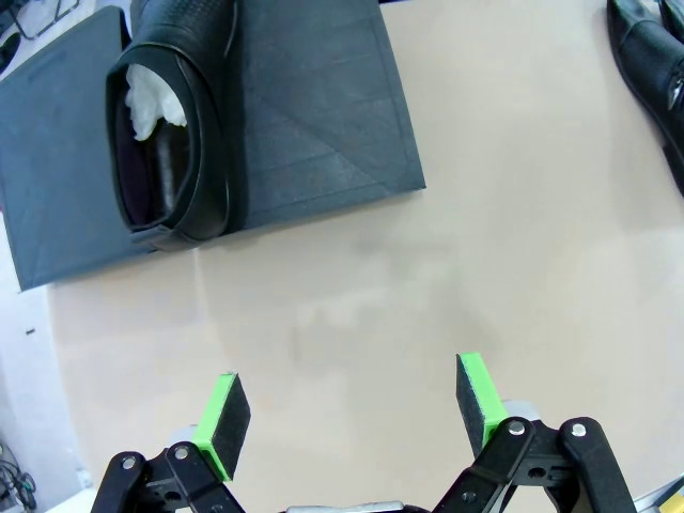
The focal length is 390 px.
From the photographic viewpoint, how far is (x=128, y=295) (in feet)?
1.229

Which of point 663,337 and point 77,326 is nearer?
point 663,337

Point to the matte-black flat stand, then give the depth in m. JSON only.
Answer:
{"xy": [310, 118], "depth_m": 0.278}

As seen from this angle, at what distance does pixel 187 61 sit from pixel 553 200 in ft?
1.057

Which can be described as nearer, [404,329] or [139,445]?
[404,329]

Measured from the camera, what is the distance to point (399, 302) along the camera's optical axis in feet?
1.113

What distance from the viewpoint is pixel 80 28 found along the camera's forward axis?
10.63 inches

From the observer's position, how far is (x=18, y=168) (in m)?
0.305

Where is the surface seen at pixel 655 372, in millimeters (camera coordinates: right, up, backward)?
(325, -114, -300)

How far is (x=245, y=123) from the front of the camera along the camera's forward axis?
0.283 meters

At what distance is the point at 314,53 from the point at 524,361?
1.040 feet

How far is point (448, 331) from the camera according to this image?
1.091 feet

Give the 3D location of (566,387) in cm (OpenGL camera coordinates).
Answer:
(21.2, -11.8, -31.4)

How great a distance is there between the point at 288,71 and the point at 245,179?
3.58 inches

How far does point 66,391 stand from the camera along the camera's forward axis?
0.383 meters

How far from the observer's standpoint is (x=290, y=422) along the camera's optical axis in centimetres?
34.6

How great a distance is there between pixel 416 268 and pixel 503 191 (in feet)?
0.357

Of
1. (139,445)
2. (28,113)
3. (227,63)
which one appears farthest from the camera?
(139,445)
